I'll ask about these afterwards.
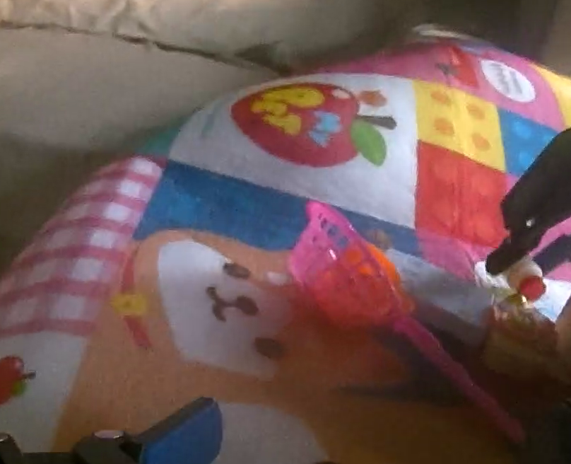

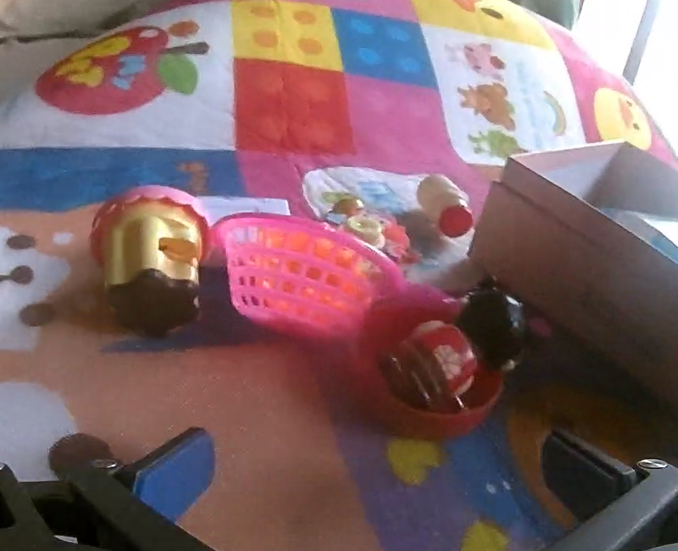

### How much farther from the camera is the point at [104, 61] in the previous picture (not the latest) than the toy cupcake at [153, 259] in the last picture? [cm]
77.1 centimetres

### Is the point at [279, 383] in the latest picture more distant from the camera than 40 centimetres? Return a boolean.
False

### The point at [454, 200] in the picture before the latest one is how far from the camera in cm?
About 44.4 centimetres

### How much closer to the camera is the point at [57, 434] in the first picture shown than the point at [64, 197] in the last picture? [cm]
11.2 centimetres

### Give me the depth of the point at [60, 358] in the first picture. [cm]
About 20.5 centimetres

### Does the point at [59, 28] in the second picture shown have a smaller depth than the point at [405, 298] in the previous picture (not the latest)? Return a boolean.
False

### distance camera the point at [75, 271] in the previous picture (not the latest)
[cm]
About 25.8 centimetres

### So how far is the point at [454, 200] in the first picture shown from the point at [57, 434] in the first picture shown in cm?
About 37.1 centimetres

